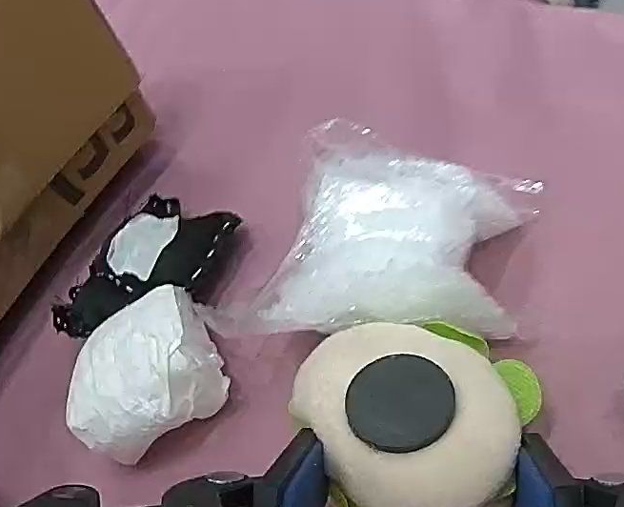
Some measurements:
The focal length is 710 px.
(1) depth of the black disc at 406,424
A. 236 millimeters
B. 128 millimeters
C. 70 millimeters
D. 38 millimeters
Solution: B
(2) depth of the surface at 264,503
A. 103 millimeters
B. 223 millimeters
Solution: A
(3) depth of the surface at 475,182
A. 92 millimeters
B. 132 millimeters
C. 189 millimeters
D. 65 millimeters
Solution: C
(4) depth of the surface at 620,177
A. 117 millimeters
B. 200 millimeters
C. 69 millimeters
Solution: B
(5) depth of the surface at 211,280
A. 389 millimeters
B. 234 millimeters
Solution: B
